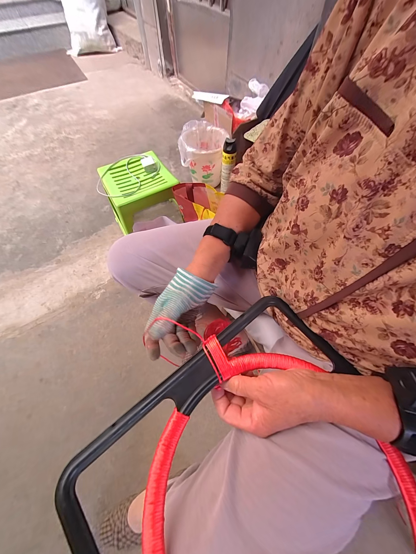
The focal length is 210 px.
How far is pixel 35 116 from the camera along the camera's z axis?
139.2 cm

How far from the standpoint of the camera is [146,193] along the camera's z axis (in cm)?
73.9

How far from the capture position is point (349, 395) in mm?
211

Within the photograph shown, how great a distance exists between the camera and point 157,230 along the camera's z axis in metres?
0.45

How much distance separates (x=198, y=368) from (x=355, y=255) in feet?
0.70

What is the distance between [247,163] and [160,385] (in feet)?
1.17

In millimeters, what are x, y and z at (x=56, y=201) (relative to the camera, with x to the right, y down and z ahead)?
(-812, -405, 1100)

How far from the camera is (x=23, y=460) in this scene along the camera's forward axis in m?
0.59

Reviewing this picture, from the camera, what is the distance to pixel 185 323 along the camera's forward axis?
34.4 centimetres

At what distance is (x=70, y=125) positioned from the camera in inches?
53.52

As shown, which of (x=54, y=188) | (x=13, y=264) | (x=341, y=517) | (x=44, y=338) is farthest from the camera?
(x=54, y=188)

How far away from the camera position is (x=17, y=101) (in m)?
1.44

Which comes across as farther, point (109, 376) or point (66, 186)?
point (66, 186)

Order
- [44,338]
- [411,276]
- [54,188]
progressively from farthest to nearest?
[54,188] > [44,338] > [411,276]

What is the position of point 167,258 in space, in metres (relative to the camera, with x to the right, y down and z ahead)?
(-0.081, -0.038, 0.408)

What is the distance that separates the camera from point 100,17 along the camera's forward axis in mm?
1404

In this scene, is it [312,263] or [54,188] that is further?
[54,188]

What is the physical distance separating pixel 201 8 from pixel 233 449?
2.05 m

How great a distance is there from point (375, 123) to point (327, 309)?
17.9 cm

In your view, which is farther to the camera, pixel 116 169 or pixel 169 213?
pixel 169 213

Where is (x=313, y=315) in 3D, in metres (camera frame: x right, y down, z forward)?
(0.134, 0.049, 0.261)

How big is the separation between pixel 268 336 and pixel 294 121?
357mm

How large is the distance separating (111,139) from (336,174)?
1532 millimetres
